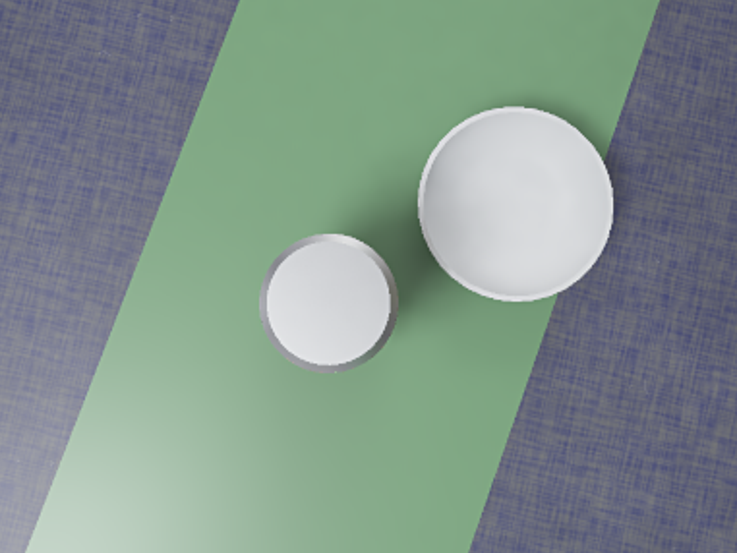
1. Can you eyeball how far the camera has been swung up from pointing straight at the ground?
3°.
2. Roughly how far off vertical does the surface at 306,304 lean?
90°.
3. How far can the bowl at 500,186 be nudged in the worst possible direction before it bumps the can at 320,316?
3.0 cm.
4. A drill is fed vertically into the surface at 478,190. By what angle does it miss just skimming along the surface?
90°.
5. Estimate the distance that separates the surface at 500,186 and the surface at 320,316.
17.5 cm.
